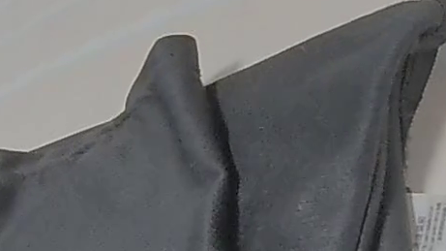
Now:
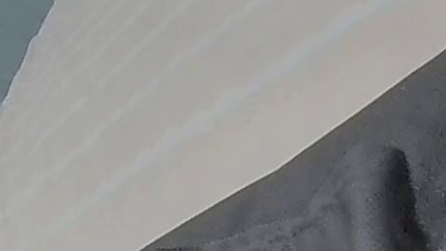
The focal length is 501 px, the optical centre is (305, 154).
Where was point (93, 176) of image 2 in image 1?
[17, 64]
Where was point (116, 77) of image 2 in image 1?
out of view
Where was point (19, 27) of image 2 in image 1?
out of view
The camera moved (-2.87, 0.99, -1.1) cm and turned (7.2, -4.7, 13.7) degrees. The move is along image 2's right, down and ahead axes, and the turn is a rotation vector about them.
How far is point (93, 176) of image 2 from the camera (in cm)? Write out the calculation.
Match in image 1: (17, 64)
Lens distortion: too large to triangulate
Depth by eye: about 39.1 cm
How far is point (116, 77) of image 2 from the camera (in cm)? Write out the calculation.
Match in image 1: out of view, so can't triangulate
Depth by eye: about 46.1 cm
